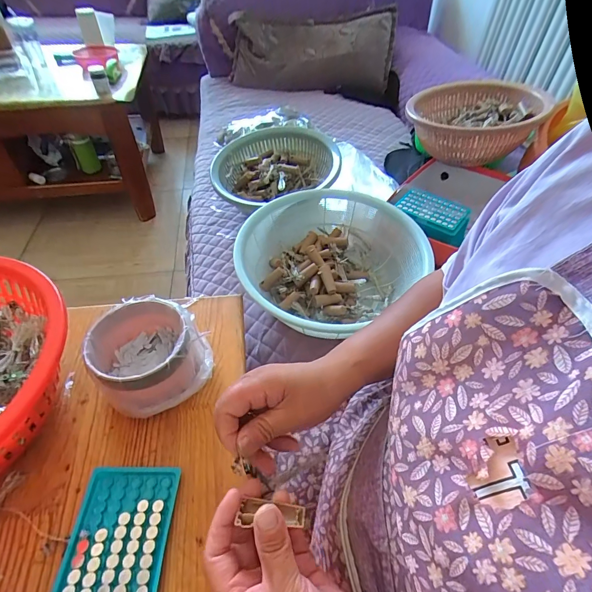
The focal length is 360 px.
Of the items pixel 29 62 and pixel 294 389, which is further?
pixel 29 62

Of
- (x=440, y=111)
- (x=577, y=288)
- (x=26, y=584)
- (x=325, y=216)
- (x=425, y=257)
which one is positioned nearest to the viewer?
(x=577, y=288)

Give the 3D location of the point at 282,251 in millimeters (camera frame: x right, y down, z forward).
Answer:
(-28, -91, 724)

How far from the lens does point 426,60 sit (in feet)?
4.328

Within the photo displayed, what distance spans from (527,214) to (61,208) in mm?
1639

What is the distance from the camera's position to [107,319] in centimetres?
43.7

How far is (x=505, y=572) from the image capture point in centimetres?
16.0

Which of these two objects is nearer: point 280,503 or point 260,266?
point 280,503

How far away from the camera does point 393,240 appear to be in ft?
2.274

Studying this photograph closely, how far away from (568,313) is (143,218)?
5.466ft

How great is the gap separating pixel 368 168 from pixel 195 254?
0.488 meters

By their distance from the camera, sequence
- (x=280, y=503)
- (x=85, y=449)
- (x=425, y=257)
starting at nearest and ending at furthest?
1. (x=280, y=503)
2. (x=85, y=449)
3. (x=425, y=257)

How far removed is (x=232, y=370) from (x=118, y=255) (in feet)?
3.579

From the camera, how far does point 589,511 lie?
0.149m

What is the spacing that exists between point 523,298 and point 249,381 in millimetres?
207

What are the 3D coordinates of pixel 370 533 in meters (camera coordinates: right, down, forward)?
(0.060, 0.190, 0.286)

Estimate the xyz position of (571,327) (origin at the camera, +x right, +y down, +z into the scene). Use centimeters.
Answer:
(14.0, 1.6, 18.1)

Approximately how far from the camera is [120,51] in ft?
4.934

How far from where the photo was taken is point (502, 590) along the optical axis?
159 millimetres

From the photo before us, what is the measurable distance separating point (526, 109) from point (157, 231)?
141.3 centimetres

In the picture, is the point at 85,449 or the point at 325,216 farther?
the point at 325,216

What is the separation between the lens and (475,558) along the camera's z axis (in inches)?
6.74

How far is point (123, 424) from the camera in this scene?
43.4 centimetres
